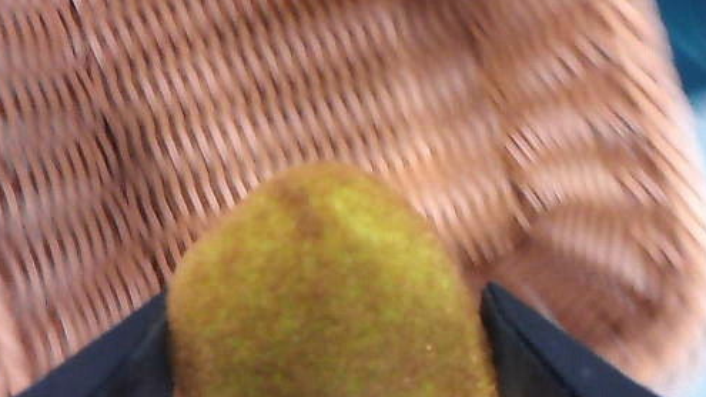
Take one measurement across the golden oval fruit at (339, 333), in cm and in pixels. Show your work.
Physical span ≈ 5.2 cm
Opposite edges: (173, 351), (479, 319)
Apparent span = sqrt((479 - 173)^2 + (351 - 319)^2) = 308 px
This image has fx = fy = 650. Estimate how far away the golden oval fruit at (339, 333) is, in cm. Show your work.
Distance from the camera = focal length * physical span / apparent span = 650 * 5.2 / 308 = 11.0 cm
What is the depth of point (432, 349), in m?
0.106
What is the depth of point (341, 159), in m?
0.225
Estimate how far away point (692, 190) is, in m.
0.168
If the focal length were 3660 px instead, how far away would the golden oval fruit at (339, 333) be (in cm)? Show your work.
Distance from the camera = focal length * physical span / apparent span = 3660 * 5.2 / 308 = 61.8 cm
